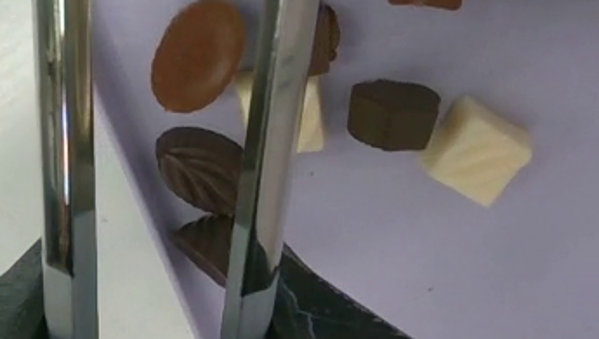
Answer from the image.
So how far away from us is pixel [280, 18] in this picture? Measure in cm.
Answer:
8.5 cm
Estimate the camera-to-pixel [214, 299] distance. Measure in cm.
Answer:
27.9 cm
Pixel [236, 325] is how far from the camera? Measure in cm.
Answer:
10.0 cm
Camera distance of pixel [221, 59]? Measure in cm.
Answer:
22.2 cm
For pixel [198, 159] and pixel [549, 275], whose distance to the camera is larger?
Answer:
pixel [549, 275]
